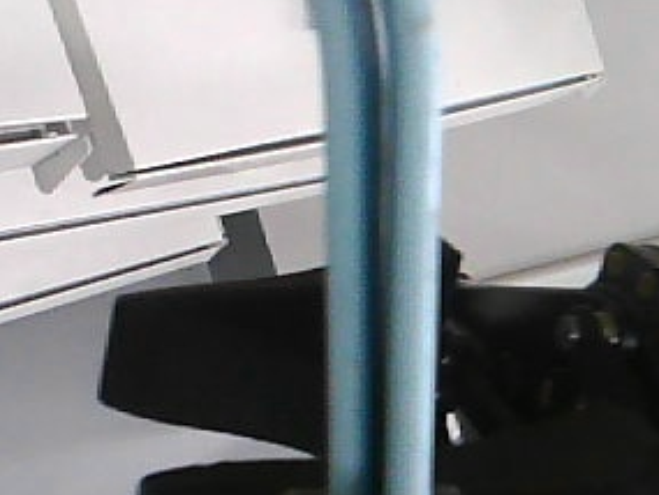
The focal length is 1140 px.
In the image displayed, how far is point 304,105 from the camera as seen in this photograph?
704 mm

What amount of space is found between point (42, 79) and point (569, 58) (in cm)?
78.5

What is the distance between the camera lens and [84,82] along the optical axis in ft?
1.779

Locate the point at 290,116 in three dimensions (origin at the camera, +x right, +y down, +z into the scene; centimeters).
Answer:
(-2.3, -7.8, 68.7)

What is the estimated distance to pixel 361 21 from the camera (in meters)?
0.092

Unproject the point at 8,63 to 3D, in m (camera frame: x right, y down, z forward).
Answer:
(-0.138, -0.079, 0.501)

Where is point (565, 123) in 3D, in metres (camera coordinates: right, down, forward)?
(0.295, -0.155, 1.423)

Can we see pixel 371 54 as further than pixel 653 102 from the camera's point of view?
No

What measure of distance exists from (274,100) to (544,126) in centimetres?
82.0

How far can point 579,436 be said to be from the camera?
18.2cm

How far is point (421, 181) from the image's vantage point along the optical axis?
93 mm

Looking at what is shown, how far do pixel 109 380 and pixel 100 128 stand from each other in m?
0.330

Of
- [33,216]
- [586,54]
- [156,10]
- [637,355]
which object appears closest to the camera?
[637,355]

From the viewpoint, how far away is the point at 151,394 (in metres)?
0.235

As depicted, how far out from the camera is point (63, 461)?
4.683 ft

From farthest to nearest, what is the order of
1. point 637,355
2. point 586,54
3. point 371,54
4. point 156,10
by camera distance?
1. point 586,54
2. point 156,10
3. point 637,355
4. point 371,54

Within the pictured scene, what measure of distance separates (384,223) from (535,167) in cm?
138.4

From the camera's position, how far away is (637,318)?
0.721 feet

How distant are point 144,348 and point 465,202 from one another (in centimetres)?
128.4

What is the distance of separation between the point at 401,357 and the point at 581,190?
1371 millimetres

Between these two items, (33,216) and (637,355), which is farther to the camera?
(33,216)

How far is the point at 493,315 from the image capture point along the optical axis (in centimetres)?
23.6
